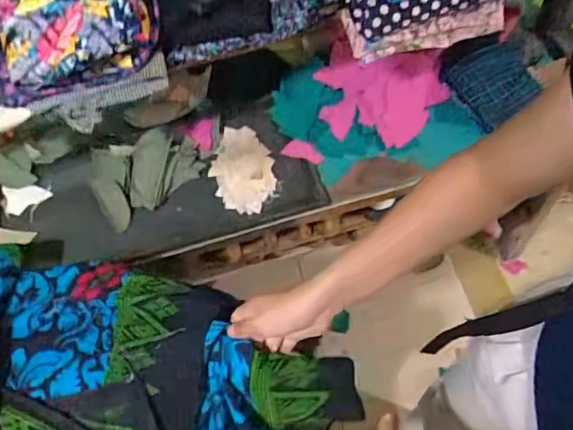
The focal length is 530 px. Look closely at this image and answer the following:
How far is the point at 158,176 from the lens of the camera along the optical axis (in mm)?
850

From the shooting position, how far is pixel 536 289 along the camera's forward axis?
1390 mm

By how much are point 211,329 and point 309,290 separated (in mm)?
123

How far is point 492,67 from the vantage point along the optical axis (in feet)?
2.996

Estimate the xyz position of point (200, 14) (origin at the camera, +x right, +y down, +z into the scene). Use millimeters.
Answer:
(-101, -238, 626)

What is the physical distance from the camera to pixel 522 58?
95.7 centimetres

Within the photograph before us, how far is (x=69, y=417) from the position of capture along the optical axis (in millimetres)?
595

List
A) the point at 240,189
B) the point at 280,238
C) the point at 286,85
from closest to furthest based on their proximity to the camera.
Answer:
1. the point at 240,189
2. the point at 286,85
3. the point at 280,238

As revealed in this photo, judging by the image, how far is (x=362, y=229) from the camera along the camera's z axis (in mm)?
1069

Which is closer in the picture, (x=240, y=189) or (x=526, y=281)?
(x=240, y=189)

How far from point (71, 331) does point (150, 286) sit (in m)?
0.118

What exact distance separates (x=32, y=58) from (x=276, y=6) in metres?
0.277

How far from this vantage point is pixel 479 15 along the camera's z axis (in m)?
0.679

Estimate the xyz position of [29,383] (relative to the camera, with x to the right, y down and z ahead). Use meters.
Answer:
(-0.300, 0.196, 0.618)

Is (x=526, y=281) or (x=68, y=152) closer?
(x=68, y=152)

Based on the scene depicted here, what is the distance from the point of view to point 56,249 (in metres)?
0.820

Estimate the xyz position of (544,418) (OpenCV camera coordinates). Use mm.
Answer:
(230, 182, 473)

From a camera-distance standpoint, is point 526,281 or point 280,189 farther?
point 526,281

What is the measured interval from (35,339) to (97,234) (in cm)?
21.0

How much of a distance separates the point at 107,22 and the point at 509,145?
41.6 cm

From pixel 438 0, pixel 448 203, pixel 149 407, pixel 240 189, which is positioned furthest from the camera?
pixel 240 189

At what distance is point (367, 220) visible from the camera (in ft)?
3.481

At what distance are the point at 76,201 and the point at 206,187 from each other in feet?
0.707
